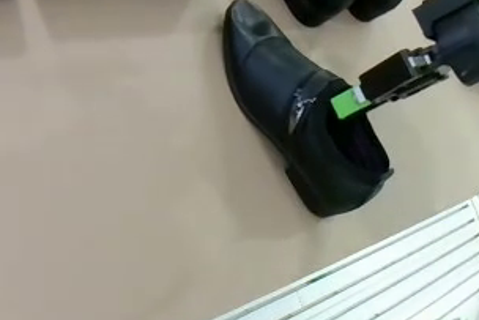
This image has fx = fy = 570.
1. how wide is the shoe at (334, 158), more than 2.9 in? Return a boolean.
True
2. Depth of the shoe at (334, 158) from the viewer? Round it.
57 cm
